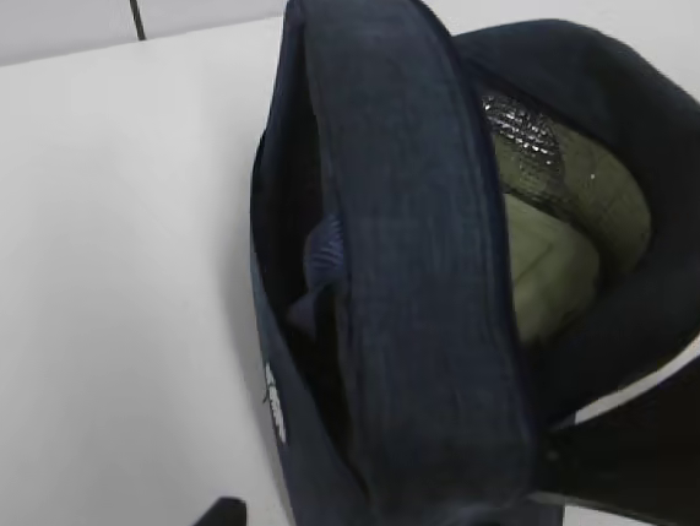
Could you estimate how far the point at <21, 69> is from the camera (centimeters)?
The depth is 50.2 cm.

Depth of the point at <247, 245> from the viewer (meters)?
Looks like 0.419 m.

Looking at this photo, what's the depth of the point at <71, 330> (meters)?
The camera is 0.376 m from the point at <71, 330>.

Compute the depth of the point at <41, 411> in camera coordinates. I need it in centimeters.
The point at <41, 411> sits about 34.8 cm away.

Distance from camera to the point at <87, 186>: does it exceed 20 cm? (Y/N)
Y

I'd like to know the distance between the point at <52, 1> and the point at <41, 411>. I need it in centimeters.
About 32.0 cm apart.

